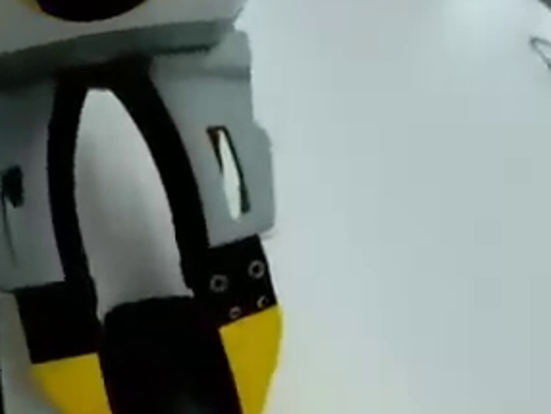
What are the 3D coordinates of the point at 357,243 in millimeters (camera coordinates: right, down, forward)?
(40, 17, 198)

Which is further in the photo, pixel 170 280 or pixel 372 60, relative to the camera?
pixel 372 60

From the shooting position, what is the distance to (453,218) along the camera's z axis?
22.6cm

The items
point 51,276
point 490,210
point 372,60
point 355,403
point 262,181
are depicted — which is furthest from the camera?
point 372,60

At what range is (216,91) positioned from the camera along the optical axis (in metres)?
0.113

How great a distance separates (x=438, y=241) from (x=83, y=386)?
0.611 feet

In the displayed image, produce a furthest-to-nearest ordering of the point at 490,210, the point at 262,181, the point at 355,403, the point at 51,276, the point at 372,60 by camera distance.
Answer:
the point at 372,60
the point at 490,210
the point at 355,403
the point at 262,181
the point at 51,276

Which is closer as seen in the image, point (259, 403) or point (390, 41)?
point (259, 403)

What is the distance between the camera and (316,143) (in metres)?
0.236

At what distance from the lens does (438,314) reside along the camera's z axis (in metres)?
0.184

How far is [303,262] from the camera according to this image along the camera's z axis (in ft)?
0.606

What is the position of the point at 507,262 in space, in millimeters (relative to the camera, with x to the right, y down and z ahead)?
(142, 26, 217)

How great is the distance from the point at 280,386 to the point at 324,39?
275 millimetres

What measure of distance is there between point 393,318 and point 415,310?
1.3 centimetres

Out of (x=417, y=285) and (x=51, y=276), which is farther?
(x=417, y=285)

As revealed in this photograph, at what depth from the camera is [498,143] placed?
0.957ft

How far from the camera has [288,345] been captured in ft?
0.523

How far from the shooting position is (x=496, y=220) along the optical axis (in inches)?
9.28

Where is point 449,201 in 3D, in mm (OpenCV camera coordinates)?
(107, -7, 234)

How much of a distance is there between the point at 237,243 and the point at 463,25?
48.8 centimetres

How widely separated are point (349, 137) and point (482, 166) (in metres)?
0.105

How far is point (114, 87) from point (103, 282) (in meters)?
0.085

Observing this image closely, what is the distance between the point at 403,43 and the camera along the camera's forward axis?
0.355 meters
